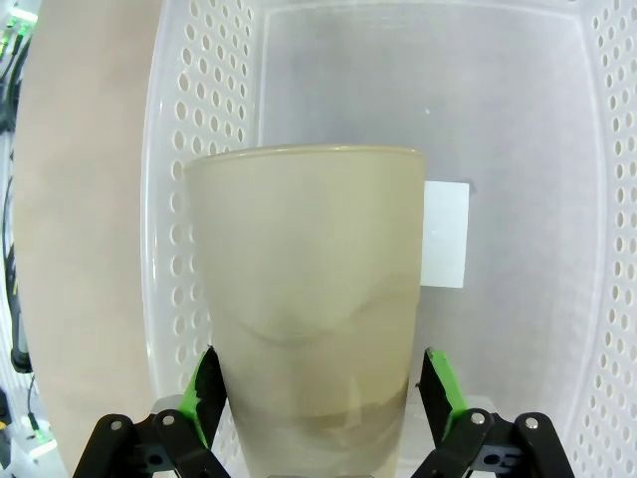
which nearer point (613, 331) or the cup located at (308, 320): The cup located at (308, 320)
further back: point (186, 77) or the white label located at (444, 233): The white label located at (444, 233)
camera-to-point (328, 358) distance: 96 mm
